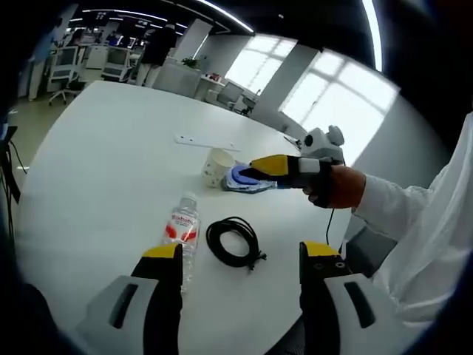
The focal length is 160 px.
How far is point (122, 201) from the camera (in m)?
0.221
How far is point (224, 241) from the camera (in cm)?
28.7
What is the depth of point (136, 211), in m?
0.227
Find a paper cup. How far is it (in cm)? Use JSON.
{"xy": [217, 167], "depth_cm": 34.4}
